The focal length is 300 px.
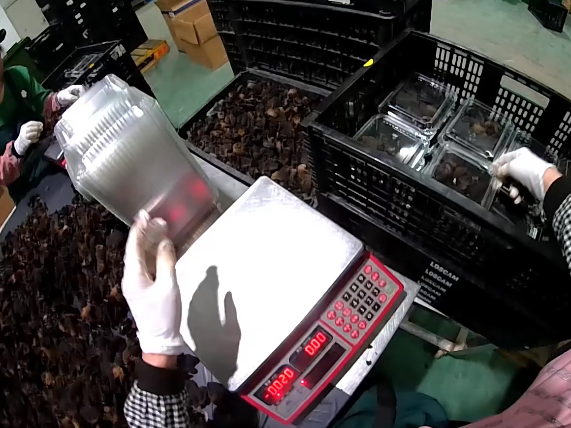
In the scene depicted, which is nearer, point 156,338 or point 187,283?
point 156,338

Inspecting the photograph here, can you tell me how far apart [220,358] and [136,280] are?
0.578 feet

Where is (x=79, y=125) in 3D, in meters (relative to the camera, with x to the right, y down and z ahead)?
(-0.404, -0.164, 0.470)

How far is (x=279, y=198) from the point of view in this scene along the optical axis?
50.1cm

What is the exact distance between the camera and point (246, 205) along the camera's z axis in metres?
0.50

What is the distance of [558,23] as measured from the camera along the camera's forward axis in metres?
1.53

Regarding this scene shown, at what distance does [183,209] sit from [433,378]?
3.610 feet

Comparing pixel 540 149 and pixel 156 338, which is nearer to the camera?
pixel 156 338

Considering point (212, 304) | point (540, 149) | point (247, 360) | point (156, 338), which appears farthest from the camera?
point (540, 149)

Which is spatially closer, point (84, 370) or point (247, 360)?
point (247, 360)

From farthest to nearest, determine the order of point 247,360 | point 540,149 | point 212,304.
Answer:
point 540,149 > point 212,304 > point 247,360

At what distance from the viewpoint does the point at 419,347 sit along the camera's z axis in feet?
3.33

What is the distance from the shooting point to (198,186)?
572mm

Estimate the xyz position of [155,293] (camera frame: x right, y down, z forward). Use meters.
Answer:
(-0.138, 0.085, 0.292)

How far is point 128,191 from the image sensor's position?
475 mm

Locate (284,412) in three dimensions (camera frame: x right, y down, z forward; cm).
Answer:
(-0.6, 30.2, 38.8)

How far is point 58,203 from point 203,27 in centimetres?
169.9

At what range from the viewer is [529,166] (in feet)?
1.12

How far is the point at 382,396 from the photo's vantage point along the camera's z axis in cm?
44.0

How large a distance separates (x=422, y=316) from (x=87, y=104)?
1.47 meters

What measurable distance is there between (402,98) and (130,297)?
24.79 inches

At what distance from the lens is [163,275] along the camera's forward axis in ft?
1.01

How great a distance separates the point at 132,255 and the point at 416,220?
1.330 feet
